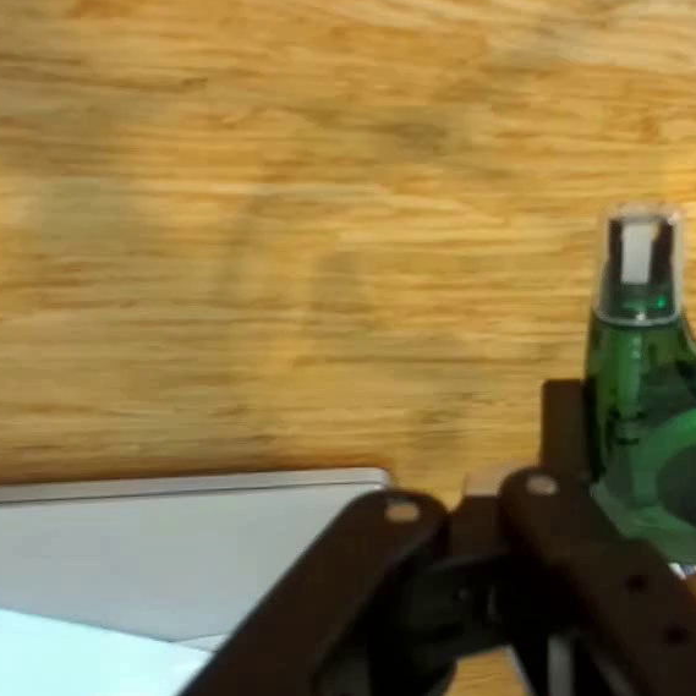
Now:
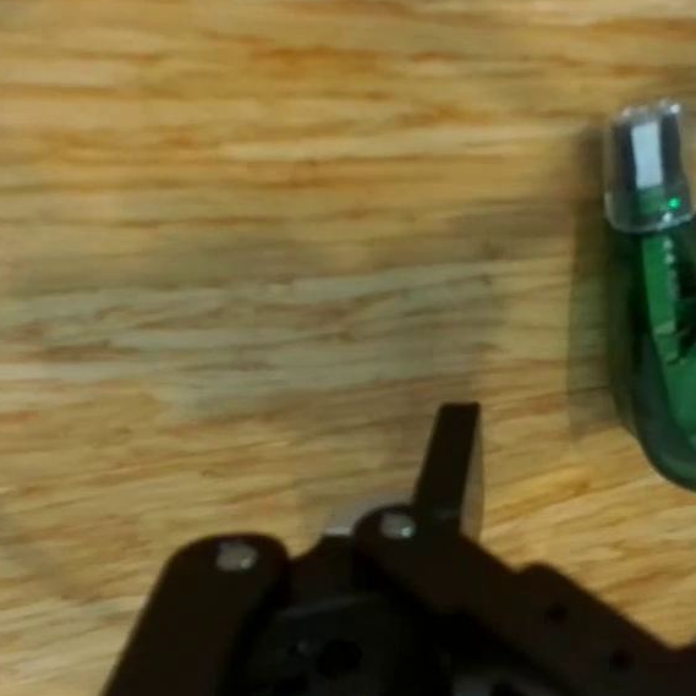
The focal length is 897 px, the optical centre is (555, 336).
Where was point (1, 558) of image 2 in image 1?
[359, 141]
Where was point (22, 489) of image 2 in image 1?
[389, 91]
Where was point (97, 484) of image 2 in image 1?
[430, 100]
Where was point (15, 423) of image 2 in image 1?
[403, 40]
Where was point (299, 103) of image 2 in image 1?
out of view
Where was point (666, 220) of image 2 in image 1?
moved
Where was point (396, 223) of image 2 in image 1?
out of view
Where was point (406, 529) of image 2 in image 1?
on the gripper
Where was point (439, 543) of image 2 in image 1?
on the gripper
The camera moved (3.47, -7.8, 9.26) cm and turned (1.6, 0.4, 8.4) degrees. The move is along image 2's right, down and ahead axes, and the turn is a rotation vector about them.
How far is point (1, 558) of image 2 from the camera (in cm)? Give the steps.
Match in image 1: (359, 141)
Lens distortion: small
Corrected for the turn = (359, 141) rotated by (-1.6, -0.4, -8.4) degrees = (329, 198)
Shift in y = 198 - 558 = -360 px
Pixels from centre = 198 - 336 = -138 px
Depth = (focal length · move down - pixels from centre · move ahead) / shift = (897 · (-7.8) - (-138) · 9.26) / (-360) = (-6996.6 - (-1277.88)) / (-360) = -5718.72 / (-360) = 15.9 cm
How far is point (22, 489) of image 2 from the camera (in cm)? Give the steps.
Match in image 1: (389, 91)
Lens distortion: small
Corrected for the turn = (389, 91) rotated by (-1.6, -0.4, -8.4) degrees = (352, 144)
Shift in y = 144 - 489 = -345 px
Pixels from centre = 144 - 336 = -192 px
Depth = (focal length · move down - pixels from centre · move ahead) / shift = (897 · (-7.8) - (-192) · 9.26) / (-345) = (-6996.6 - (-1777.92)) / (-345) = -5218.68 / (-345) = 15.1 cm
